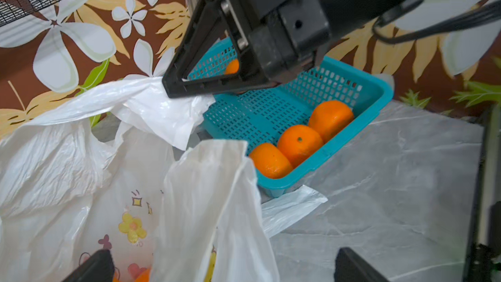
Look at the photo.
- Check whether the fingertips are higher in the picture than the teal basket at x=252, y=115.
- No
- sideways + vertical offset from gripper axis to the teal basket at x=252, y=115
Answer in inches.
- Right 2.6 in, then down 4.2 in
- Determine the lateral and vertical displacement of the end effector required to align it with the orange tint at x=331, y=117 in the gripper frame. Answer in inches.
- Right 7.1 in, then down 2.3 in
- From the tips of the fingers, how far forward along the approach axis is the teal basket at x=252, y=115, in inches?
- 15.9 in
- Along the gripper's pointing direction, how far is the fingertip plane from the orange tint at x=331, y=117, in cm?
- 28.6 cm
